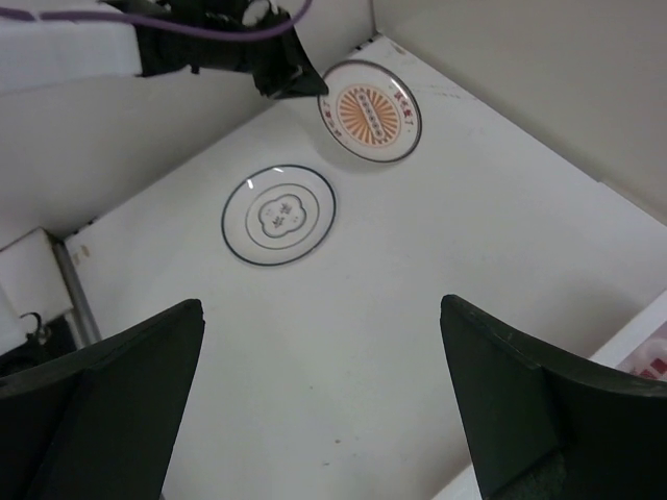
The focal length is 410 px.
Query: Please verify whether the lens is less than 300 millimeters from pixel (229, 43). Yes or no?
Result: No.
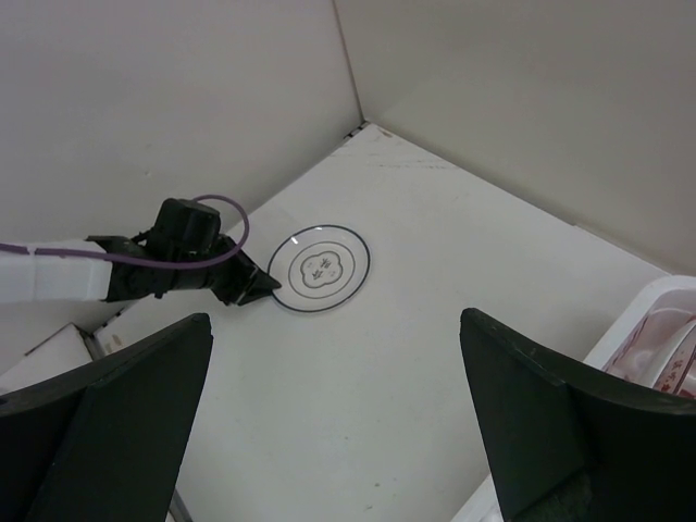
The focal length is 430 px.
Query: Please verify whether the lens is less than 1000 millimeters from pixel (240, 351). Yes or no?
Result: Yes.
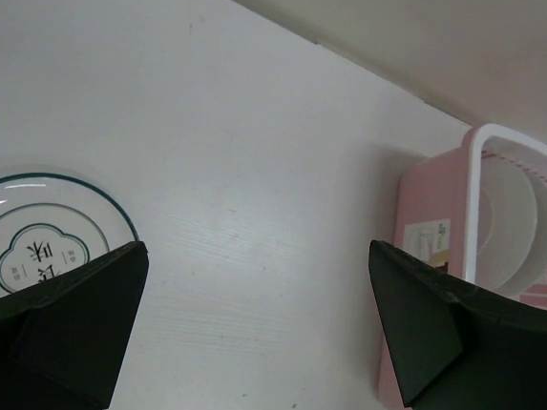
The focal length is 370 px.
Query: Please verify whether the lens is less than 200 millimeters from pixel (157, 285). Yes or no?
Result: No.
